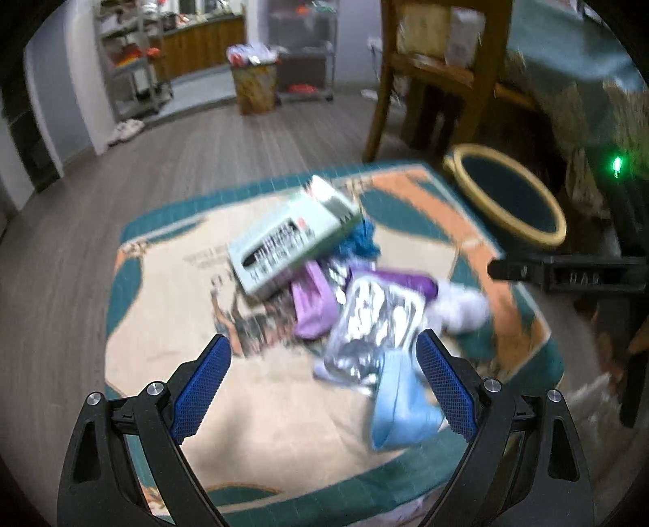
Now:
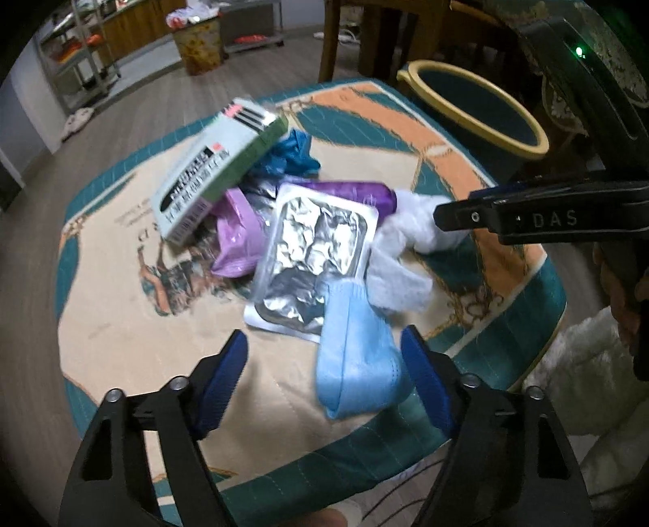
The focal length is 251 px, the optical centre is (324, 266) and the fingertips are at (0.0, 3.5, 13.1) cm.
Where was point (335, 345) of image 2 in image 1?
[389, 396]
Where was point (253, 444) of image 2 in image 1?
[302, 469]
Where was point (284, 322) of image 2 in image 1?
[346, 377]
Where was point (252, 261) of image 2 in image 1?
[325, 327]
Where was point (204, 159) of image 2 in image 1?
[288, 231]
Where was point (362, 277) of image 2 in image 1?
[408, 350]
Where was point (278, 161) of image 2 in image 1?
[349, 244]
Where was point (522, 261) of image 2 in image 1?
[528, 341]
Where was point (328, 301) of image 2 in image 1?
[383, 365]
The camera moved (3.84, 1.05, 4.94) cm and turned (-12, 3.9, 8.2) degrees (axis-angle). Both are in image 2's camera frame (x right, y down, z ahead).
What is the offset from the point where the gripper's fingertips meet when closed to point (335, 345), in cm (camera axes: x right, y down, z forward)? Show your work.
Same point in image 1: (389, 396)
Lens distortion: too large to triangulate
Depth by eye ≈ 11.9 cm
Right of the camera ≈ 0.5 cm
Down from the camera ≈ 3.9 cm
Offset = (right, down, depth) − fingertips = (0.5, 3.9, 11.9) − (0.0, 3.5, 13.1) = (0.5, 0.4, -1.2) cm
If I closed now, would that point be between the fingertips? yes
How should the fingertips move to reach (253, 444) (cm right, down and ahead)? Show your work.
Same point in image 1: (302, 469)
Lens distortion: too large to triangulate
Depth by eye ≈ 12.5 cm
Right of the camera ≈ -4.5 cm
Down from the camera ≈ 11.4 cm
Offset = (right, down, depth) − fingertips = (-4.5, 11.4, 12.5) − (0.0, 3.5, 13.1) = (-4.5, 7.9, -0.6) cm
If I closed now, would that point be between the fingertips? no
